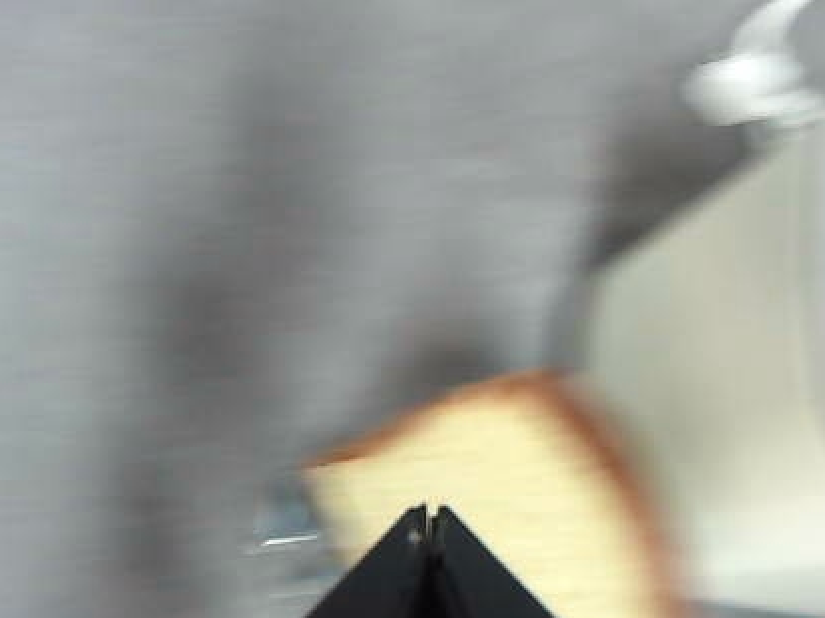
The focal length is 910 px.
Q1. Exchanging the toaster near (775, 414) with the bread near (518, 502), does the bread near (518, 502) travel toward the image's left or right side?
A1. right

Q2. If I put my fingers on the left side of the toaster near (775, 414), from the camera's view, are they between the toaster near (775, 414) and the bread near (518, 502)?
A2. yes

